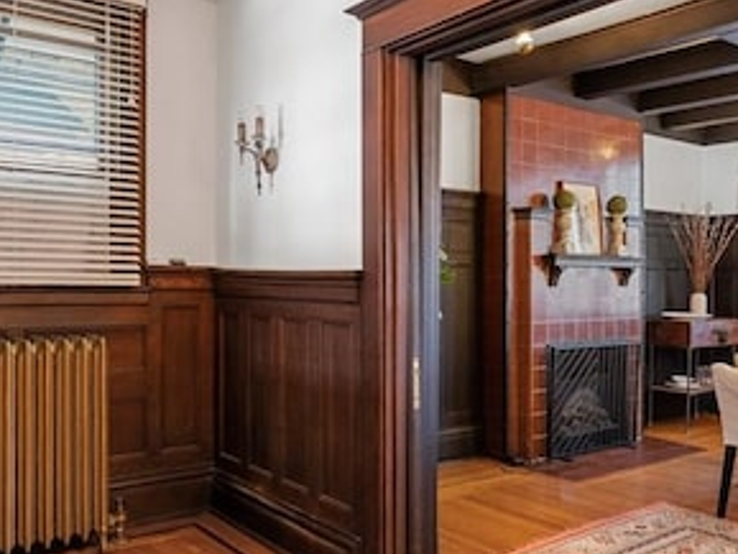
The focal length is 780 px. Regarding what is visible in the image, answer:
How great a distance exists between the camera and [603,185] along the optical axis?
19.3ft

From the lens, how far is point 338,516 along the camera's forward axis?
3.16m

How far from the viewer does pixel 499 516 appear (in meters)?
4.02

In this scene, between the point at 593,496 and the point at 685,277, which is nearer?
the point at 593,496

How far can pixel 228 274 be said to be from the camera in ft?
12.6

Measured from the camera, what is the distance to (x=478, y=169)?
17.8 ft

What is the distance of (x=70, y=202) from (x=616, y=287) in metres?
3.97

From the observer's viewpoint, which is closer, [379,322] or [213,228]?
[379,322]

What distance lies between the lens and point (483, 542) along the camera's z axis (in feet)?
11.9

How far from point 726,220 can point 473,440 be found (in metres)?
3.57

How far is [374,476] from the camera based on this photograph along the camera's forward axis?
9.70 ft

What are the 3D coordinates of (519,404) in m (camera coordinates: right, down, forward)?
(1.00, 0.84, 5.22)

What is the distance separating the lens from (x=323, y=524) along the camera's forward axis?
3.24m

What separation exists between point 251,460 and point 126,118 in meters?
1.76

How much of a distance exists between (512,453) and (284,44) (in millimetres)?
3077

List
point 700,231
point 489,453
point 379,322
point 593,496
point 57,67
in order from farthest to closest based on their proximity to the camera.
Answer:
point 700,231 → point 489,453 → point 593,496 → point 57,67 → point 379,322

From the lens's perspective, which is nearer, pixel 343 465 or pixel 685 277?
pixel 343 465

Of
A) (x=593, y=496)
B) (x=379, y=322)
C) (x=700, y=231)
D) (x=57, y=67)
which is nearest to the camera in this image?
(x=379, y=322)

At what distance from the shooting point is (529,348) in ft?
17.3

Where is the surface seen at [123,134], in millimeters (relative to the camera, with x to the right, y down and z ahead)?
(-1190, -697, 3755)

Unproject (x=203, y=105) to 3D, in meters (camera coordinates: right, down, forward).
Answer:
(-0.87, -0.90, 4.04)

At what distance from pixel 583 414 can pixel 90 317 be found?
3458 millimetres

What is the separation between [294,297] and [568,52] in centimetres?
244
